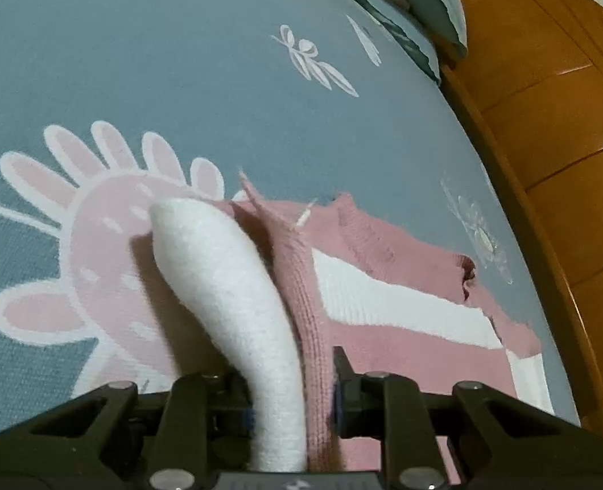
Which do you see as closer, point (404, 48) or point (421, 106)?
point (421, 106)

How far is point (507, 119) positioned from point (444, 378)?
94.4 cm

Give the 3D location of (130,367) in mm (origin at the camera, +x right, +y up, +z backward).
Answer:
(-49, -35, -111)

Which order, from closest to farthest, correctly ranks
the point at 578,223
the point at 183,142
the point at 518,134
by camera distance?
the point at 183,142, the point at 578,223, the point at 518,134

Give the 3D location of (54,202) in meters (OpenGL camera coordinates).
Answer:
(-0.076, 0.013, -0.115)

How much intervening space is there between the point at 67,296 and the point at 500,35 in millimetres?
1293

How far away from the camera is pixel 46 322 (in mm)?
97

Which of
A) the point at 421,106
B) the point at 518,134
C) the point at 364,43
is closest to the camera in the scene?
the point at 364,43

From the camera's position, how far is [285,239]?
0.131 m

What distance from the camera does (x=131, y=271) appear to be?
127 millimetres

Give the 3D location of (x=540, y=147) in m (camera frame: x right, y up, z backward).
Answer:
(0.575, 0.238, -0.890)

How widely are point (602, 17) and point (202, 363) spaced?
1419 mm

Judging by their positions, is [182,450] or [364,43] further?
[364,43]

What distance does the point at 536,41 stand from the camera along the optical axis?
0.971 meters

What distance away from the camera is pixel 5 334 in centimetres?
8.6

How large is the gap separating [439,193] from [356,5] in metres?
0.538

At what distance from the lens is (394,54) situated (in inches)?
30.72

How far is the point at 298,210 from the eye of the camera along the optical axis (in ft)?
0.709

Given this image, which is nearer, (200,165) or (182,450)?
(182,450)

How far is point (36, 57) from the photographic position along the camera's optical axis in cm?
12.9

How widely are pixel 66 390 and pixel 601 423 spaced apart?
92.2 cm

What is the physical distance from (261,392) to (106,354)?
0.149 feet

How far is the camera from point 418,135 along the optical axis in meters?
0.559
